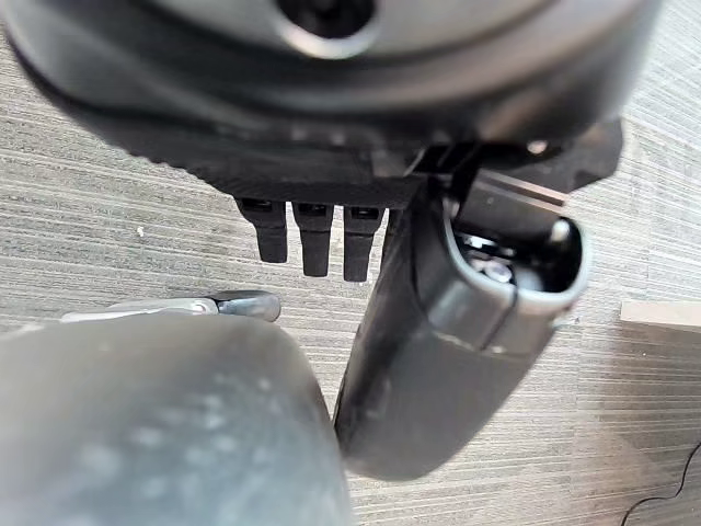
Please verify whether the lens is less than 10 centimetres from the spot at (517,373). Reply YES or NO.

YES

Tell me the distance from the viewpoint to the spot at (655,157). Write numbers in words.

ninety centimetres

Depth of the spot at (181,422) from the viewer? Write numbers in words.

seven centimetres

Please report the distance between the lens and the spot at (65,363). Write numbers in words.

eight centimetres

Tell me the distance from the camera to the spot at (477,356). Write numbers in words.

six centimetres

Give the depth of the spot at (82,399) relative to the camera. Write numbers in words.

seven centimetres

